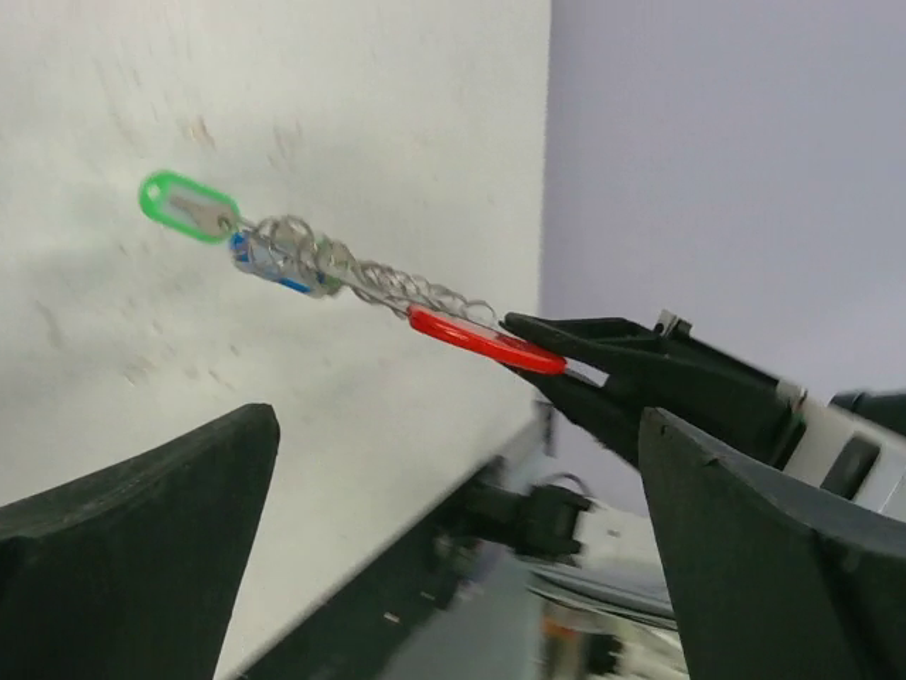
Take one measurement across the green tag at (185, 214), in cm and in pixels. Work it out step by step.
Real size ≈ 2.9 cm
Edges: (178, 231), (199, 184)
Apparent size = √((199 − 178)² + (231 − 184)²) = 51 px
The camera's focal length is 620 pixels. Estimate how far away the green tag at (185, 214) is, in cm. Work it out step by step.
Depth = focal length × real size / apparent size = 620 × 2.9 / 51 = 35.3 cm
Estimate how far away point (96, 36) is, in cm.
28.0
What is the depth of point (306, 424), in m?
0.45
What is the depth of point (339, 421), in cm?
49.0
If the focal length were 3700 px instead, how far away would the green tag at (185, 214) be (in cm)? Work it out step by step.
Depth = focal length × real size / apparent size = 3700 × 2.9 / 51 = 210.4 cm
